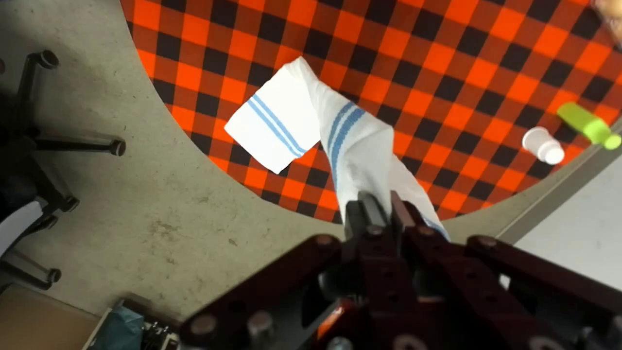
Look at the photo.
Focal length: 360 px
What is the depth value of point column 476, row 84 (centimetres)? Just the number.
62.3
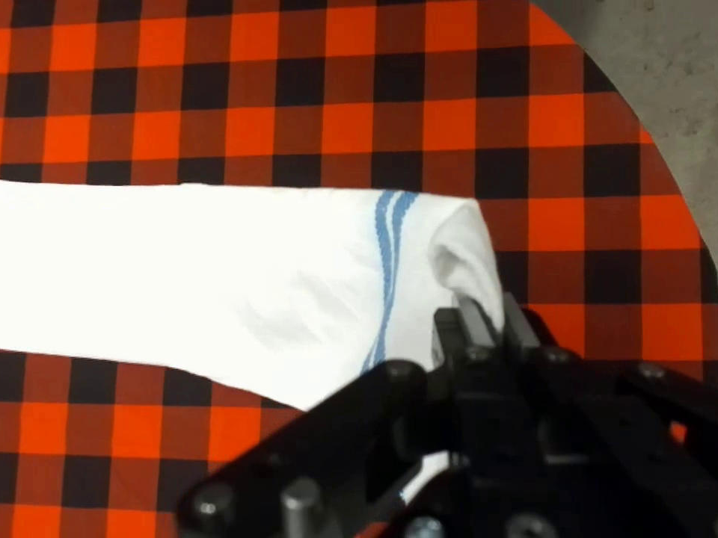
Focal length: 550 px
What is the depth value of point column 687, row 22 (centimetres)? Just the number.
112.9
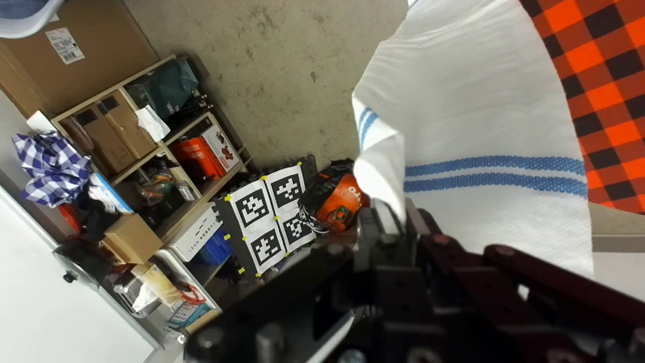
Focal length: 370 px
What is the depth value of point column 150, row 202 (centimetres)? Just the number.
187.4
